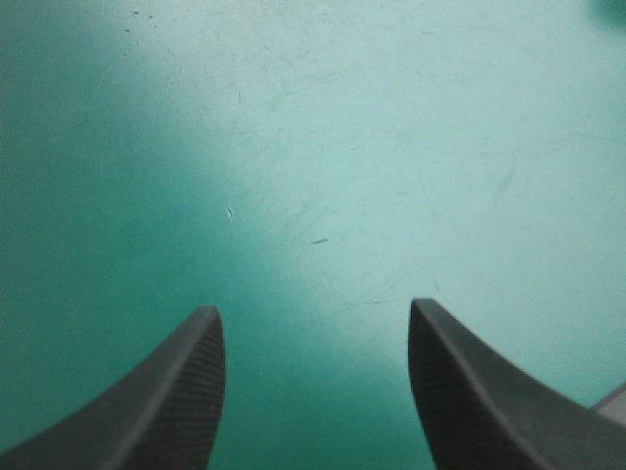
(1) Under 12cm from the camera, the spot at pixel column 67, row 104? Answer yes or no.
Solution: No
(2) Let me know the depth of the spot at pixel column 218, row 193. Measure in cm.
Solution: About 25.9cm.
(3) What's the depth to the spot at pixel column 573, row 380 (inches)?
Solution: The spot at pixel column 573, row 380 sits about 8.4in away.
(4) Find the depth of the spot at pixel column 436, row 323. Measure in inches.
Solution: About 4.0in from the camera.
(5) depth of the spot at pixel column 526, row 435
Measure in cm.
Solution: It's roughly 6.4cm from the lens.
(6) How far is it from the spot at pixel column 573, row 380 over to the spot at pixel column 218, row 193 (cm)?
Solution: About 18.9cm apart.
